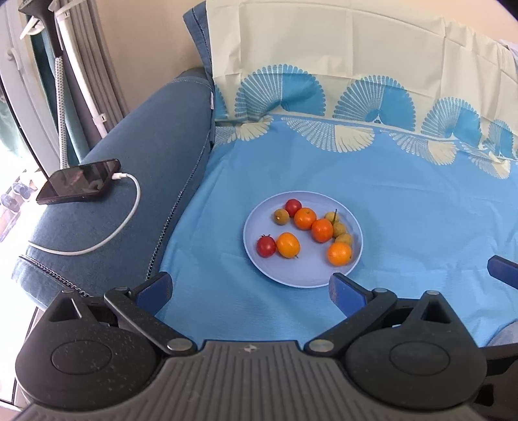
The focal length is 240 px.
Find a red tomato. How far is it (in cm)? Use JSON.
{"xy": [265, 246], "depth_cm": 36.5}
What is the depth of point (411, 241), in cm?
36.8
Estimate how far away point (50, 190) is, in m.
0.274
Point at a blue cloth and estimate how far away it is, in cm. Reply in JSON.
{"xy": [432, 222], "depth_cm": 38.7}
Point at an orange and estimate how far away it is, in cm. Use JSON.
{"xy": [339, 252], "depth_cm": 33.9}
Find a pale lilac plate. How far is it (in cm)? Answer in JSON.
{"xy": [310, 271], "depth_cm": 35.1}
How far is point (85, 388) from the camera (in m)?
0.035
